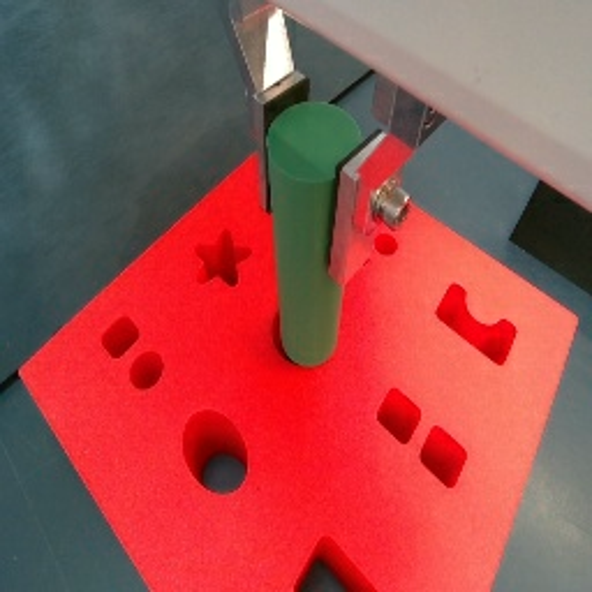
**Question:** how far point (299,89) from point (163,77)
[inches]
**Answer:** 8.3

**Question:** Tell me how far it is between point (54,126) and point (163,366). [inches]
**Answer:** 6.5

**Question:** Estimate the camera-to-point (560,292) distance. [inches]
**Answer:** 11.2

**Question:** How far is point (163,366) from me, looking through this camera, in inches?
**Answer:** 8.0

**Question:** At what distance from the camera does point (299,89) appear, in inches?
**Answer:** 5.3

